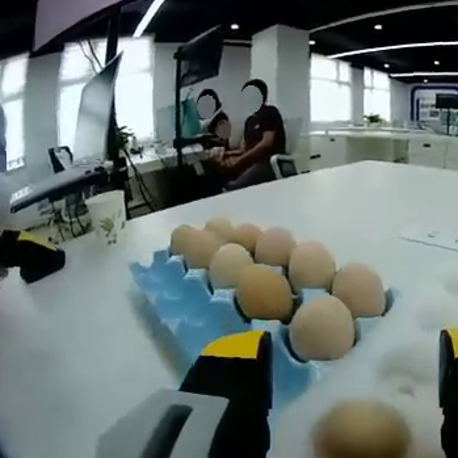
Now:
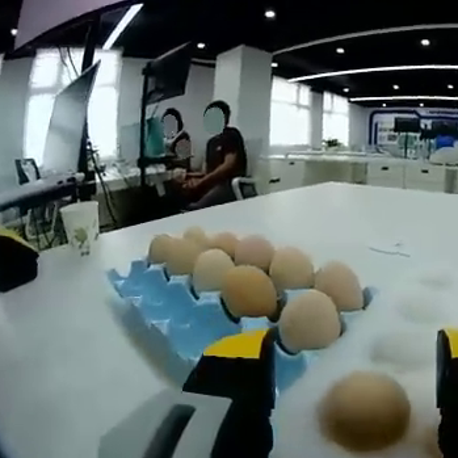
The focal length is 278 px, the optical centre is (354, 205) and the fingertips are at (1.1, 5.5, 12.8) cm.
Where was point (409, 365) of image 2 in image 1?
[421, 379]
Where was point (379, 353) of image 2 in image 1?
[394, 366]
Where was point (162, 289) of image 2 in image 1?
[179, 283]
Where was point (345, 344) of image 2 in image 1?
[358, 356]
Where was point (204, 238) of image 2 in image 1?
[228, 228]
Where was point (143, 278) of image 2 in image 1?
[164, 270]
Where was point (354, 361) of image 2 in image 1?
[364, 377]
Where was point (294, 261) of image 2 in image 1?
[314, 259]
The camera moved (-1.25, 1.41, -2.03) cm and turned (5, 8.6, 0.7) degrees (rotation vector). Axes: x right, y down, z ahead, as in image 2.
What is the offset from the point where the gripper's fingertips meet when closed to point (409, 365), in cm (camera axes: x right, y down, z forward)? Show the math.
Same point in image 1: (421, 379)
Lens distortion: too large to triangulate
Depth by eye ~ 13.5 cm
Right of the camera ~ 3.0 cm
Down from the camera ~ 9.0 cm
From the fingertips = (right, down, depth) - fingertips = (3.0, 9.0, 13.5) - (1.1, 5.5, 12.8) = (1.9, 3.5, 0.7) cm
Between the fingers? no
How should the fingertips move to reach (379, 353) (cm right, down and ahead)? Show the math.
Same point in image 1: (394, 366)
Lens distortion: too large to triangulate
Depth by eye ~ 14.5 cm
Right of the camera ~ 1.5 cm
Down from the camera ~ 8.7 cm
From the fingertips = (right, down, depth) - fingertips = (1.5, 8.7, 14.5) - (1.1, 5.5, 12.8) = (0.4, 3.2, 1.7) cm
Between the fingers? no
